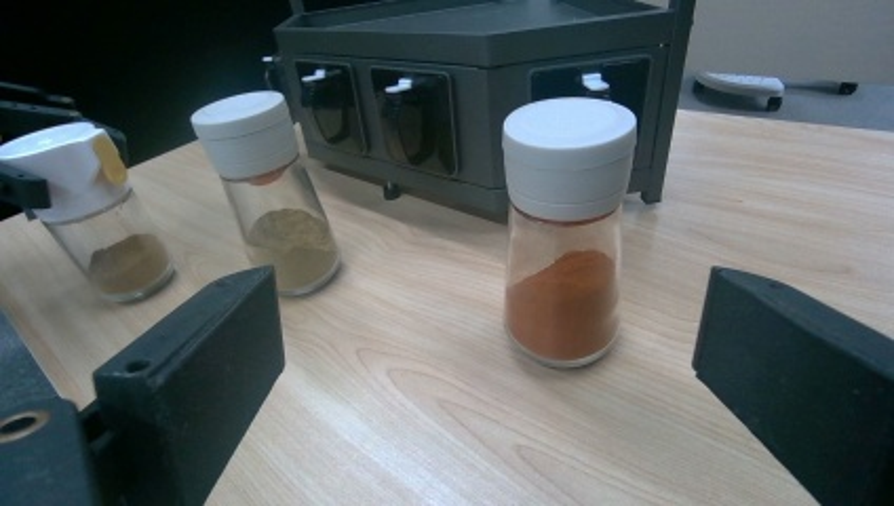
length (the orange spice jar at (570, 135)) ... 14.1 cm
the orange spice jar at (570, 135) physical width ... 5.2 cm
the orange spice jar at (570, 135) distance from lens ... 19.6 cm
